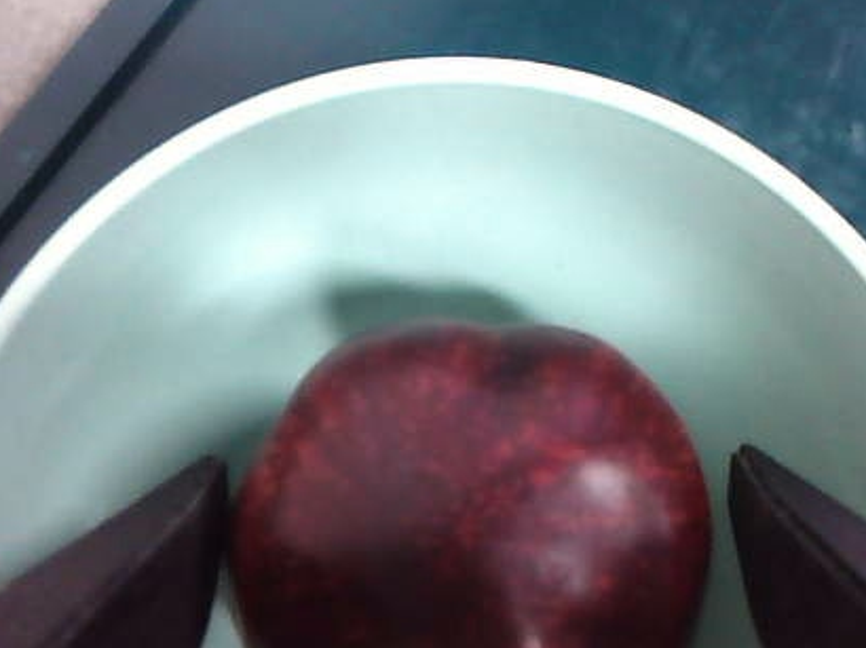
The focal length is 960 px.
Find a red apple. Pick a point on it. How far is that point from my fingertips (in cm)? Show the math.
Where the fingertips would meet: pixel (490, 478), depth: about 12.3 cm
Red apple: pixel (474, 522), depth: about 9.3 cm
Ahead = object depth - fingertip depth = 9.3 - 12.3 = -3.0 cm
Right of the fingertips: about -0.2 cm
Down from the fingertips: about -0.3 cm
Distance = sqrt(ahead^2 + right^2 + down^2) = sqrt((-3.0)^2 + (-0.2)^2 + (-0.3)^2) = 3.0 cm
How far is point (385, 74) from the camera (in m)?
0.12
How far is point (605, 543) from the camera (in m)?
0.09
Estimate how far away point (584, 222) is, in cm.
14.4
